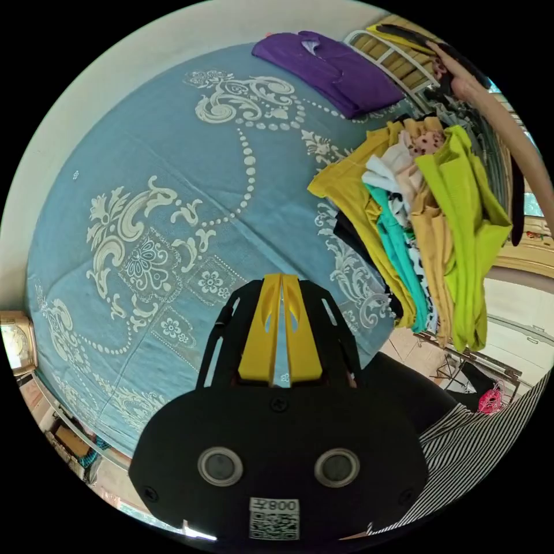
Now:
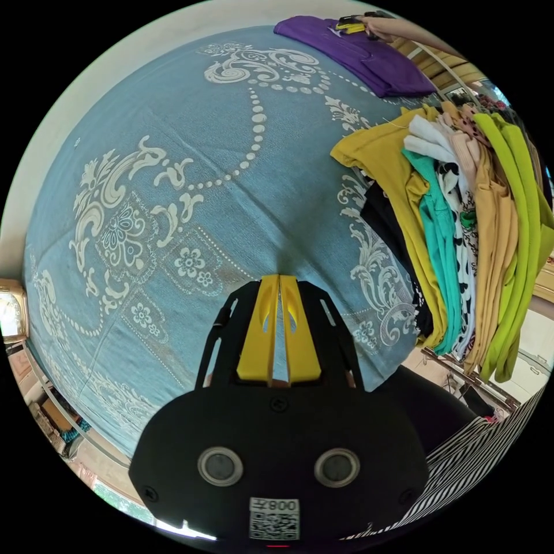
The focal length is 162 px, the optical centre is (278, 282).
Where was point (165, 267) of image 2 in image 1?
[190, 287]
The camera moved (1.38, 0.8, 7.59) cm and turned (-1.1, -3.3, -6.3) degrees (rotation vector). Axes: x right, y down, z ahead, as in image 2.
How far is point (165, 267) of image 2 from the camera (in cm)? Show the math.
Match in image 1: (190, 287)
Lens distortion: too large to triangulate
Depth by eye: about 17.6 cm
